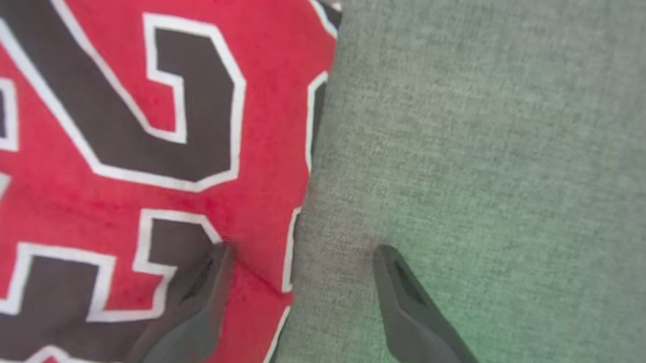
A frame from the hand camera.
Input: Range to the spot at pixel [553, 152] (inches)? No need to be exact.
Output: 4 inches
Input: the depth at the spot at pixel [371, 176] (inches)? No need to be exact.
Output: 4 inches
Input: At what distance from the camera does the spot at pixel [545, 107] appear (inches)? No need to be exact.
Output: 4 inches
